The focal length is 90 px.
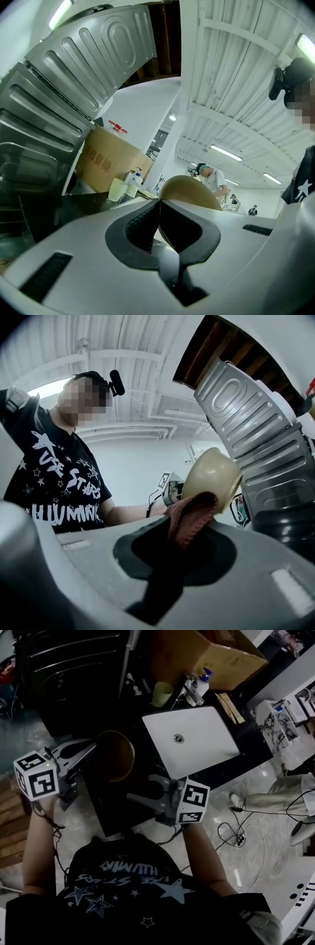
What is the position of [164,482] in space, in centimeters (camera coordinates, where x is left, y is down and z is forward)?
(-1.8, 3.0, 27.0)

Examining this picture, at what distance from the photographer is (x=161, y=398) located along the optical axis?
1500 millimetres

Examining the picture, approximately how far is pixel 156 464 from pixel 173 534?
2.050 metres

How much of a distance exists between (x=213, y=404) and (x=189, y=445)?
198.5 centimetres

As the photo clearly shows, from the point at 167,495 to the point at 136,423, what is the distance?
196.4cm

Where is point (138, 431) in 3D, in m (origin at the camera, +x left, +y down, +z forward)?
(0.446, -0.908, 1.967)

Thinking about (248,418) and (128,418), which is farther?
(128,418)

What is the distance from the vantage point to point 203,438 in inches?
107.92

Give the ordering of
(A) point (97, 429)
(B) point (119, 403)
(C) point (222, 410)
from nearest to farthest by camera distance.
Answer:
1. (C) point (222, 410)
2. (B) point (119, 403)
3. (A) point (97, 429)

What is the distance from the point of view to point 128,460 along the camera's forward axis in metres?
2.021

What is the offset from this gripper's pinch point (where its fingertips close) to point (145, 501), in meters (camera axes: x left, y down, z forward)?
(0.243, 0.506, 1.690)

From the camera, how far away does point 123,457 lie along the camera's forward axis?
79.38 inches

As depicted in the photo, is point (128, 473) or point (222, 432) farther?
point (128, 473)

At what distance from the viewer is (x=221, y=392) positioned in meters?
0.494

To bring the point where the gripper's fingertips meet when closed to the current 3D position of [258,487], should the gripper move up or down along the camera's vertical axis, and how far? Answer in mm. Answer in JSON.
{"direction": "down", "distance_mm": 54}

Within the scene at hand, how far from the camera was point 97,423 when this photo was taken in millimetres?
1812

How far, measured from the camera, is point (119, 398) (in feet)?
4.827

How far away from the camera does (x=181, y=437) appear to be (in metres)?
2.581

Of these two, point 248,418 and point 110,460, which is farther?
point 110,460

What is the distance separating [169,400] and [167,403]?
0.081 meters

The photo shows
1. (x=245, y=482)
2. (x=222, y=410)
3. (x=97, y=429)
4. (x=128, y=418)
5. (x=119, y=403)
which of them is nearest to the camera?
(x=245, y=482)

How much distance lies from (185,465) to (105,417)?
218.0cm

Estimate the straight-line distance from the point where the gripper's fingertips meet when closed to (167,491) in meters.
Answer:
0.129

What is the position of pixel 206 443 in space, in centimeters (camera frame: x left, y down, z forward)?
(-156.8, -94.4, 267.0)

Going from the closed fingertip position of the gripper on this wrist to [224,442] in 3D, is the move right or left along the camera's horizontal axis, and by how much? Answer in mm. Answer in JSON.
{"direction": "right", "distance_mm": 506}

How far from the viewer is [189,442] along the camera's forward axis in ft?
8.435

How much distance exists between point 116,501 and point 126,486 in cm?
35.2
